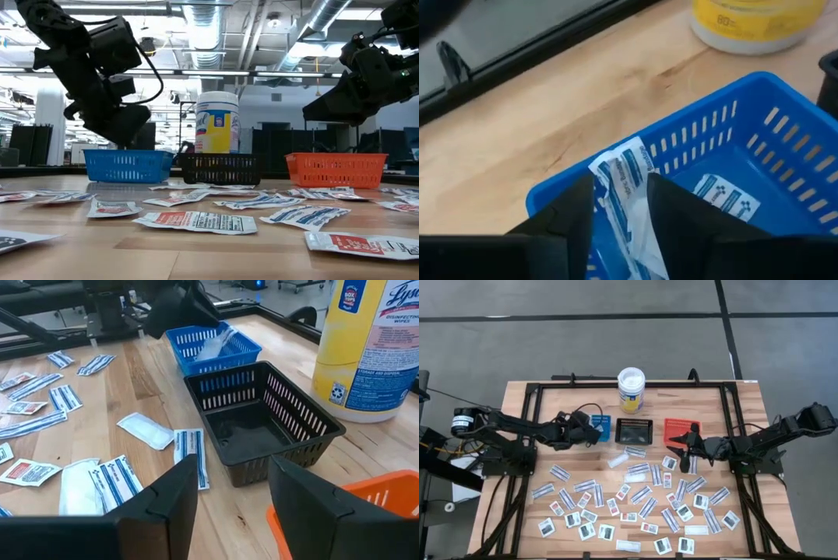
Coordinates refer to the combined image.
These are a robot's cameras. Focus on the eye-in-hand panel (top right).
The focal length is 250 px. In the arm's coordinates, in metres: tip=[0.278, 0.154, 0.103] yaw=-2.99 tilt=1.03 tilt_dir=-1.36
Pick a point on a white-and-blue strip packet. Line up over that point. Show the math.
White-and-blue strip packet: pixel (622, 175)
Spot straight below the gripper: (624, 220)
Gap right in the picture ≈ 0.000 m
Gap up in the picture ≈ 0.019 m
Picture right, in the arm's axes = (cos(yaw), sin(yaw)) = (cos(-2.99), sin(-2.99)) = (-0.989, -0.151)
Picture up, in the arm's axes = (-sin(yaw), cos(yaw)) = (0.151, -0.989)
Move = gap right · picture right + gap up · picture up = 0.000 · (-0.989, -0.151) + 0.019 · (0.151, -0.989) = (0.003, -0.019) m
Goal = tip + move = (0.278, 0.154) + (0.003, -0.019) = (0.281, 0.135) m
Distance to move = √(0.003² + (-0.019)²) = 0.019 m
Already lined up (within 0.02 m)? 0.019 < 0.02, so yes
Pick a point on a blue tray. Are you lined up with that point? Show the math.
Blue tray: pixel (752, 140)
Spot straight below the gripper: (624, 220)
Gap right in the picture ≈ 0.089 m
Gap up in the picture ≈ 0.052 m
Picture right, in the arm's axes = (cos(yaw), sin(yaw)) = (cos(-2.99), sin(-2.99)) = (-0.989, -0.151)
Picture up, in the arm's axes = (-sin(yaw), cos(yaw)) = (0.151, -0.989)
Move = gap right · picture right + gap up · picture up = 0.089 · (-0.989, -0.151) + 0.052 · (0.151, -0.989) = (-0.080, -0.065) m
Goal = tip + move = (0.278, 0.154) + (-0.080, -0.065) = (0.198, 0.089) m
Distance to move = √((-0.080)² + (-0.065)²) = 0.103 m
Lined up (within 0.02 m)? 0.103 ≥ 0.02, so no
